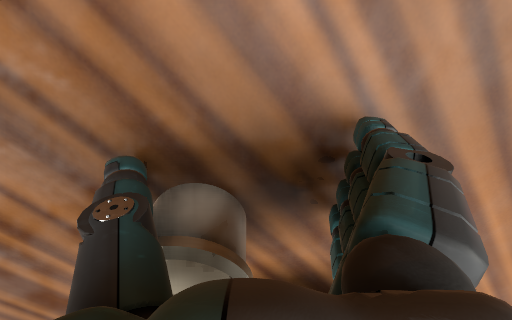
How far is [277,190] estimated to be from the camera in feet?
0.671

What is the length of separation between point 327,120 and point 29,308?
0.461 metres

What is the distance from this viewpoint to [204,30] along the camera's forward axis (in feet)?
0.457

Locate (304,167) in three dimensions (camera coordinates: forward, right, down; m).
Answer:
(0.193, 0.046, 0.007)

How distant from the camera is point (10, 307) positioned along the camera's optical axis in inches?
11.12

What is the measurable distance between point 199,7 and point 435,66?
17.7 cm

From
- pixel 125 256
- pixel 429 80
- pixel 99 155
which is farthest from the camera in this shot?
pixel 99 155

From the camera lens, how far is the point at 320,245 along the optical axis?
245mm

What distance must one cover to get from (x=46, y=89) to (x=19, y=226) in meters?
0.165

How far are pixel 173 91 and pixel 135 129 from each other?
48 mm

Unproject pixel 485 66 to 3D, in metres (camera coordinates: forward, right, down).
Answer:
(0.156, 0.176, -0.072)

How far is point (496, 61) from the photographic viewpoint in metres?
0.155

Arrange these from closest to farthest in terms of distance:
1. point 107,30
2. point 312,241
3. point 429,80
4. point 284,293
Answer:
point 284,293, point 107,30, point 429,80, point 312,241

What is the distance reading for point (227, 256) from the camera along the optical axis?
0.447ft

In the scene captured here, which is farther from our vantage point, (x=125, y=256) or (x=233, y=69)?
(x=233, y=69)

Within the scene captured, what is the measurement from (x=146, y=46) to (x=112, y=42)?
0.023 meters

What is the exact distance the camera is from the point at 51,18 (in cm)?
13.3

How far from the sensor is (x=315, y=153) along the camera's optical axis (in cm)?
18.7

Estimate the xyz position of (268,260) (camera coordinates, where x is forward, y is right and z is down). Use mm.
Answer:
(255, 16, 125)

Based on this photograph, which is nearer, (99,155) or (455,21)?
(455,21)

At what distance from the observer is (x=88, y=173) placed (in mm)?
188

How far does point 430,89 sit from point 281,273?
0.254m

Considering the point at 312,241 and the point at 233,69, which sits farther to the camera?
the point at 312,241
